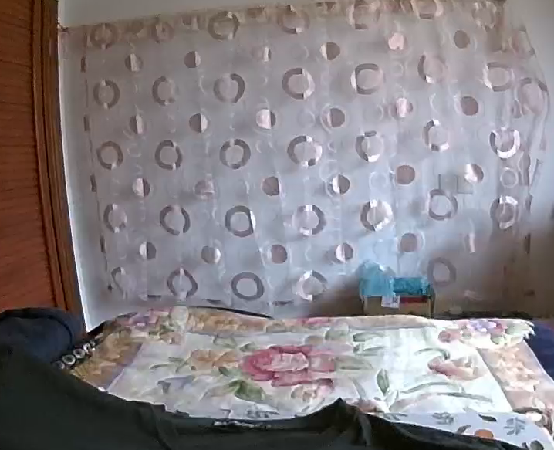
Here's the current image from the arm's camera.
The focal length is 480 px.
Operator: Check whether the distance from the camera to the surface at (550, 72) is below 3 ft. Yes or no?
Robot: No
Operator: From this vantage point, how far off is the surface at (347, 231) in feet?
Robot: 6.9
Operator: Estimate the camera's range to the surface at (507, 303). [feet]
Robot: 6.6
Operator: Depth of the surface at (82, 279) from the viewer in feet?
Robot: 7.6
Operator: i need the depth for the surface at (92, 170)
[feet]
Robot: 7.3
Operator: What's farther from the viewpoint: the surface at (293, 368) or the surface at (463, 394)?
Robot: surface at (293, 368)
